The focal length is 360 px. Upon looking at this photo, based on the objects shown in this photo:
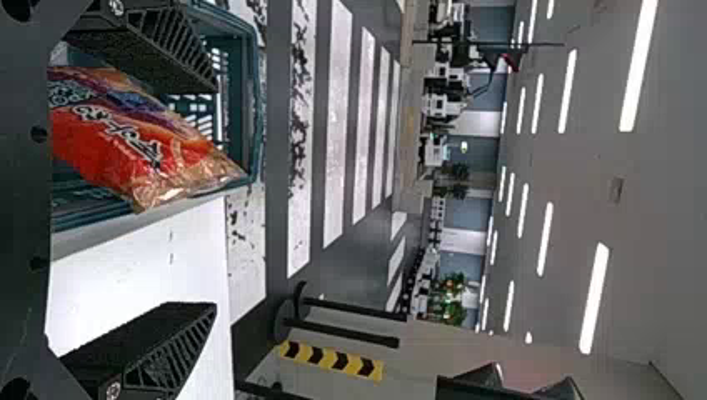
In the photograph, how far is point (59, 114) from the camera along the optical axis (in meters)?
0.299

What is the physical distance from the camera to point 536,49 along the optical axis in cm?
844.5

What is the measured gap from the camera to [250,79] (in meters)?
0.466

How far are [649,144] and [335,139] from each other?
106.58 inches

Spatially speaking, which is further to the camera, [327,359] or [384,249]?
[384,249]

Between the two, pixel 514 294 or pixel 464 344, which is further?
pixel 514 294

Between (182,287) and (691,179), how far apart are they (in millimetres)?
3193

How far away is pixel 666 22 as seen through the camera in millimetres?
3010

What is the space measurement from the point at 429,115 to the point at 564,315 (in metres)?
5.728

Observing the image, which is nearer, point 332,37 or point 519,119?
point 332,37

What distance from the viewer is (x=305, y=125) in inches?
109.04

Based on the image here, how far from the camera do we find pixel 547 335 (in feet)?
16.964

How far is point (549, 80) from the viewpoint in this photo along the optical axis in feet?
22.619

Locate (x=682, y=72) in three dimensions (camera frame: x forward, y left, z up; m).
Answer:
(2.685, -2.463, 0.944)

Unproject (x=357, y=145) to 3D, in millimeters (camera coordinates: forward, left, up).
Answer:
(4167, -45, 605)

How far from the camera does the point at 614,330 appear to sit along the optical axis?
10.682 feet

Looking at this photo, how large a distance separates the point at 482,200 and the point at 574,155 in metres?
8.564

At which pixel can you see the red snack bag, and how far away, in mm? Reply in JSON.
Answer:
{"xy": [140, 150], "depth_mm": 299}
